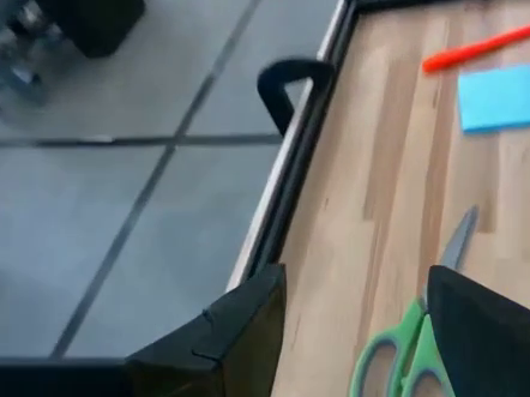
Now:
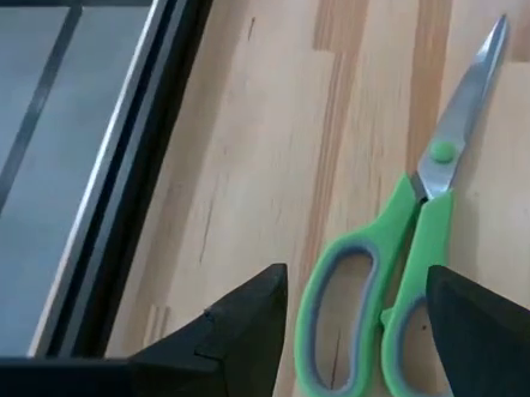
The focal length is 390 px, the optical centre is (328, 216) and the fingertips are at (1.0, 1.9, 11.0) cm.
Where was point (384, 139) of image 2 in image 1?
[404, 278]
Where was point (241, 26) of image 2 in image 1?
[320, 203]
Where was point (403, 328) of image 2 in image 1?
[414, 388]
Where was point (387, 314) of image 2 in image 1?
[405, 380]
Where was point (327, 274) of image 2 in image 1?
[369, 357]
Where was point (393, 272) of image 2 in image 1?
[408, 355]
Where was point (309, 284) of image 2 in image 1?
[358, 364]
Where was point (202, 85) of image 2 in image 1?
[296, 240]
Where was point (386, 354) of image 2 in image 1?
out of view
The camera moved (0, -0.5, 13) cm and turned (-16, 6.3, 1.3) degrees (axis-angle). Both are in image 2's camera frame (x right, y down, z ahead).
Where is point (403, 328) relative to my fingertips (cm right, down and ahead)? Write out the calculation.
In image 1: (414, 388)
Lens distortion: small
Without the rotation = (414, 388) rotated by (16, -6.3, -1.3) degrees = (367, 266)
Shift in y = 266 - 328 = -62 px
Pixels from centre = 266 - 216 = 50 px
Depth = (focal length * move down - pixels from centre * move ahead) / shift = (390 * (-0.5) - 50 * 13) / (-62) = (-195 - 650) / (-62) = -845 / (-62) = 13.6 cm
Right of the camera = (x - centre x) * depth / focal length = (403 - 328) * 13.6 / 390 = 2.6 cm
Down from the camera = (y - centre y) * depth / focal length = (328 - 216) * 13.6 / 390 = 3.9 cm
From the fingertips = (right, down, depth) - fingertips = (2.6, 3.9, 13.6) - (1.0, 1.9, 11.0) = (1.6, 2.0, 2.6) cm
Between the fingers? no
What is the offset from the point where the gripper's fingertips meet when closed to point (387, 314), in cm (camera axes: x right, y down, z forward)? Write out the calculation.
In image 1: (405, 380)
Lens distortion: small
Without the rotation = (405, 380) rotated by (16, -6.3, -1.3) degrees = (359, 260)
Shift in y = 260 - 314 = -54 px
Pixels from centre = 260 - 216 = 44 px
Depth = (focal length * move down - pixels from centre * move ahead) / shift = (390 * (-0.5) - 44 * 13) / (-54) = (-195 - 572) / (-54) = -767 / (-54) = 14.2 cm
Right of the camera = (x - centre x) * depth / focal length = (387 - 328) * 14.2 / 390 = 2.1 cm
Down from the camera = (y - centre y) * depth / focal length = (314 - 216) * 14.2 / 390 = 3.6 cm
From the fingertips = (right, down, depth) - fingertips = (2.1, 3.6, 14.2) - (1.0, 1.9, 11.0) = (1.1, 1.7, 3.2) cm
Between the fingers? no
